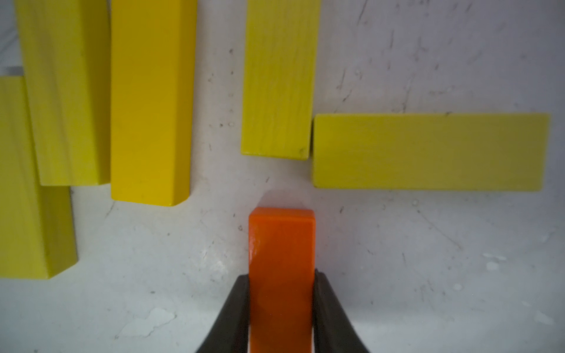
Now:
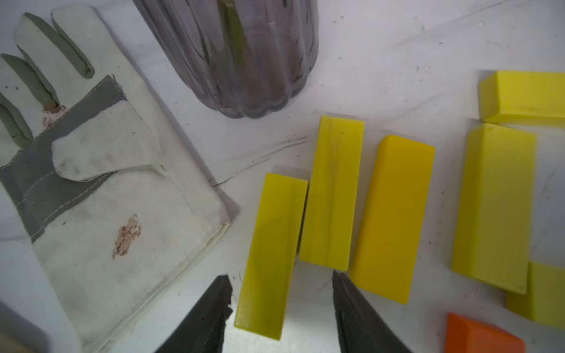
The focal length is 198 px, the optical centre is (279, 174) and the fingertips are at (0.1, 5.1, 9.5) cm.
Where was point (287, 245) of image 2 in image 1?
[20, 168]
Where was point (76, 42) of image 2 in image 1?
out of view
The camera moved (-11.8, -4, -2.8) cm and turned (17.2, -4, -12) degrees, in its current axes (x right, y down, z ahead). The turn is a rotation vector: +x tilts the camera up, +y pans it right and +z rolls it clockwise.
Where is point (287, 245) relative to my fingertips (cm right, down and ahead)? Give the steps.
Same point in image 1: (20, 168)
Lens distortion: small
With the camera's turn undone = (20, 168) rotated by (-17.2, 4, 12) degrees = (55, 177)
Parallax in x = 55 - 287 = -232 px
Pixels from centre = 55 - 279 = -224 px
Depth = (focal length · move right - pixels from centre · move ahead) / parallax = (198 · (-11.8) - (-224) · (-2.8)) / (-232) = (-2336.4 - 627.2) / (-232) = -2963.6 / (-232) = 12.8 cm
Right of the camera ≈ 0.5 cm
Down from the camera ≈ 4.3 cm
Offset = (right, down, depth) - fingertips = (0.5, 4.3, 12.8) - (0.1, 5.1, 9.5) = (0.4, -0.8, 3.3) cm
Between the fingers? no
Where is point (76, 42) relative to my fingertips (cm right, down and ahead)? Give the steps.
Same point in image 1: out of view, so can't triangulate
Depth ≈ 18.3 cm
Right of the camera ≈ -18.8 cm
Down from the camera ≈ -11.4 cm
Offset = (right, down, depth) - fingertips = (-18.8, -11.4, 18.3) - (0.1, 5.1, 9.5) = (-18.9, -16.5, 8.8) cm
Between the fingers? no
